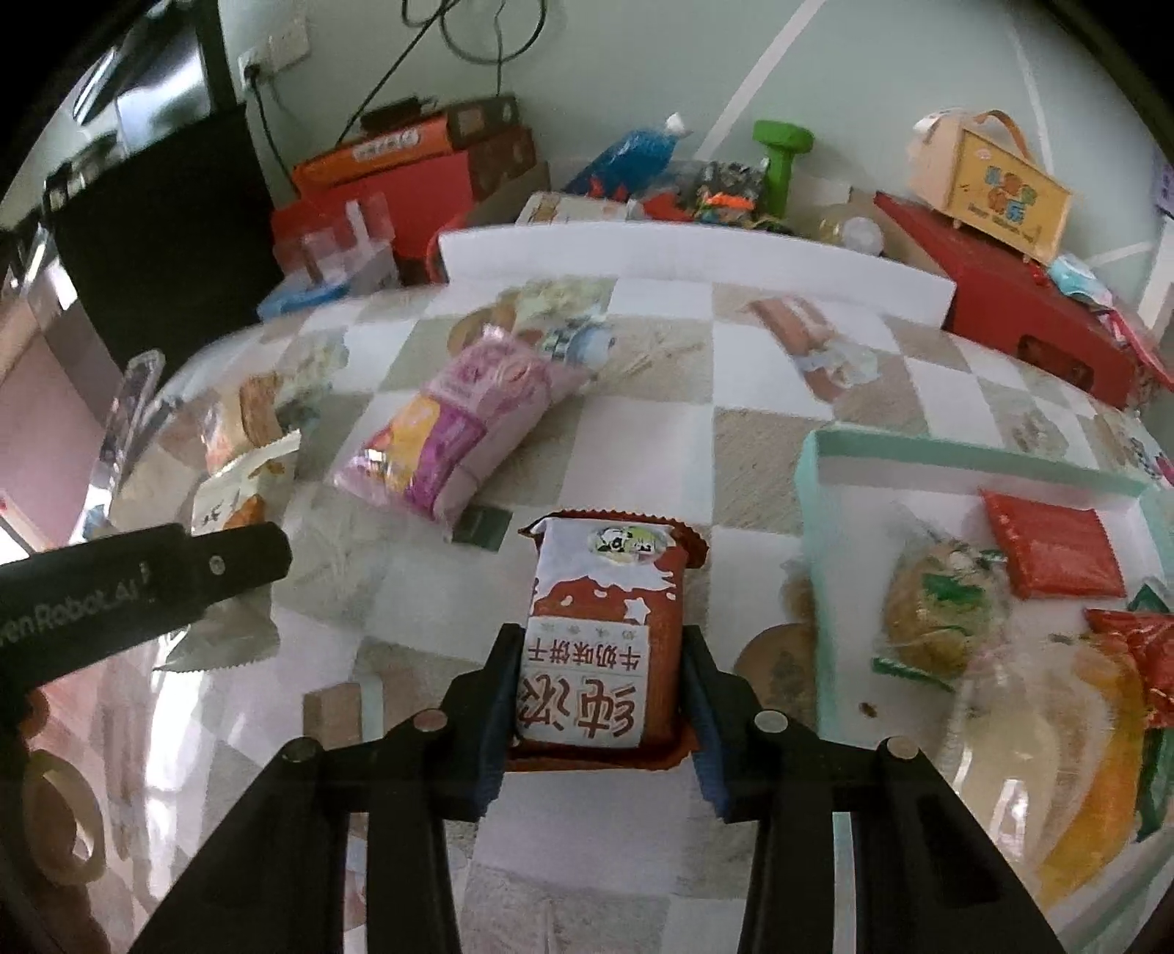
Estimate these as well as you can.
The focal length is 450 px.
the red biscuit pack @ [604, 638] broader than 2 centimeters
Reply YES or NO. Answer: YES.
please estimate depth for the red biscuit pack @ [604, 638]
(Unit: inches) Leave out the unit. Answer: 4.0
